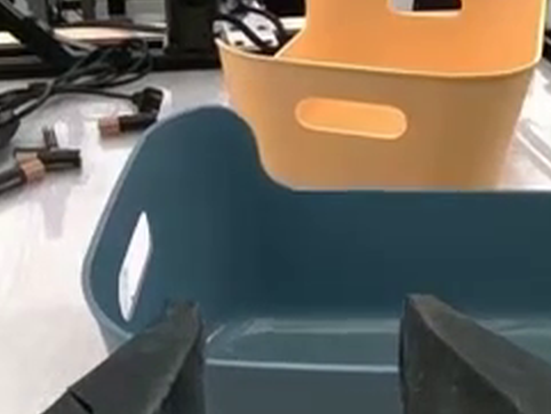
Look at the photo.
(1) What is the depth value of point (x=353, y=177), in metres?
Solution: Looks like 0.416 metres.
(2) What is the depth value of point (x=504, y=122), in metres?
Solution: Looks like 0.402 metres.
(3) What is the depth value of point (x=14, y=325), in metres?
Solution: Looks like 0.388 metres.
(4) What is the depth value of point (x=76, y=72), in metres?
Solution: Looks like 0.691 metres.
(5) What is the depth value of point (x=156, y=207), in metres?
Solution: Looks like 0.307 metres.
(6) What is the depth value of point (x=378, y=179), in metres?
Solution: Looks like 0.413 metres.
